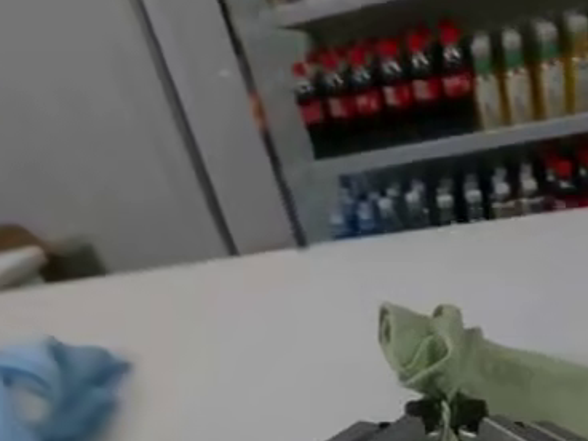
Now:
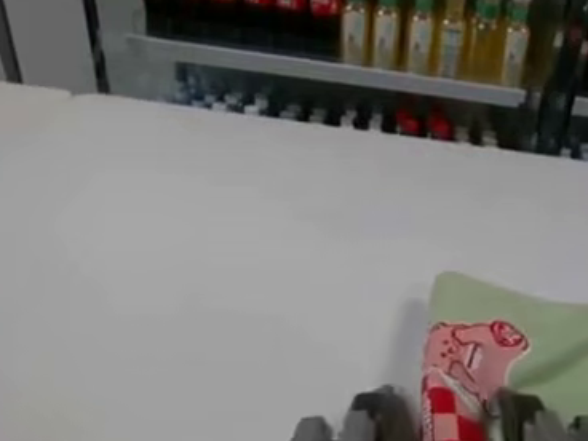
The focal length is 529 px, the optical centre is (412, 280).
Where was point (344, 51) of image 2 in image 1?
[483, 120]
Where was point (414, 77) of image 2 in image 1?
[554, 121]
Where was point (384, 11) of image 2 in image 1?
[512, 72]
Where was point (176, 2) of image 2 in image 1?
[333, 126]
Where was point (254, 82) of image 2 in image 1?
[408, 171]
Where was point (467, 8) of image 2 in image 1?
out of view
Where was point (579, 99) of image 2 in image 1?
out of view
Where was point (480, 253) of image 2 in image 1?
out of view
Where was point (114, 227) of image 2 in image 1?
[377, 373]
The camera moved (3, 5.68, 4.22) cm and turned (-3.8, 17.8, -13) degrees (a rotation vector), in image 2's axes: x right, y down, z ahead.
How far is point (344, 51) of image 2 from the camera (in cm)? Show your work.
In image 1: (483, 120)
Lens distortion: small
Corrected for the turn = (483, 120) rotated by (3.8, -17.8, 13) degrees = (358, 83)
Disparity in y = 83 - 51 = 32 px
Pixels from centre = 83 - 280 = -197 px
Depth = (focal length * move down - pixels from centre * move ahead) / disparity = (529 * 5.68 - (-197) * 4.22) / 32 = (3004.72 - (-831.34)) / 32 = 3836.06 / 32 = 119.9 cm
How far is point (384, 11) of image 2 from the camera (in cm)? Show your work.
In image 1: (512, 72)
Lens distortion: small
Corrected for the turn = (512, 72) rotated by (3.8, -17.8, 13) degrees = (396, 46)
Disparity in y = 46 - 11 = 35 px
Pixels from centre = 46 - 280 = -234 px
Depth = (focal length * move down - pixels from centre * move ahead) / disparity = (529 * 5.68 - (-234) * 4.22) / 35 = (3004.72 - (-987.48)) / 35 = 3992.2 / 35 = 114.1 cm
